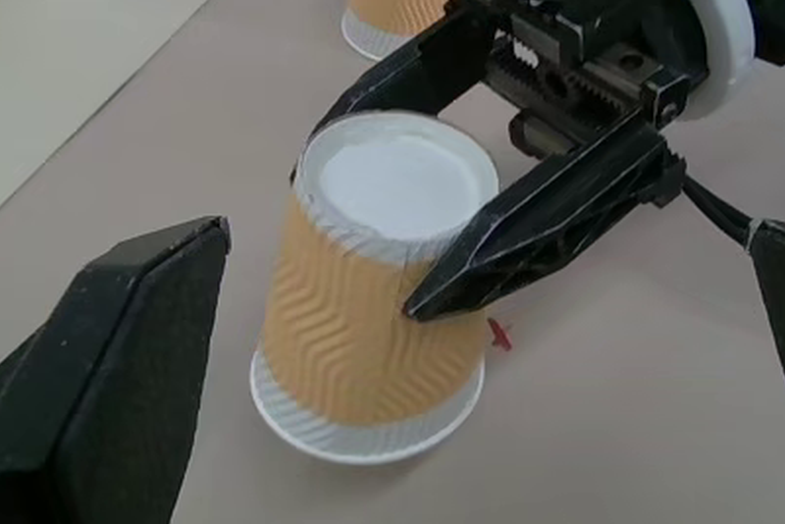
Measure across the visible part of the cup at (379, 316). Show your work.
Real size ≈ 11.1 cm
Edge pixels: (347, 461), (425, 117)
Size in the image = √((425 - 347)² + (461 - 117)²) = 353 px
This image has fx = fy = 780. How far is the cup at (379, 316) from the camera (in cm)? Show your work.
Distance = focal length · real size / size in the image = 780 · 11.1 / 353 = 24.5 cm
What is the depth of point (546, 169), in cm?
20.2
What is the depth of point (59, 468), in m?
0.059
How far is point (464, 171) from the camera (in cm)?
21.5
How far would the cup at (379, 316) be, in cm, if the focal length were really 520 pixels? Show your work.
Distance = focal length · real size / size in the image = 520 · 11.1 / 353 = 16.4 cm
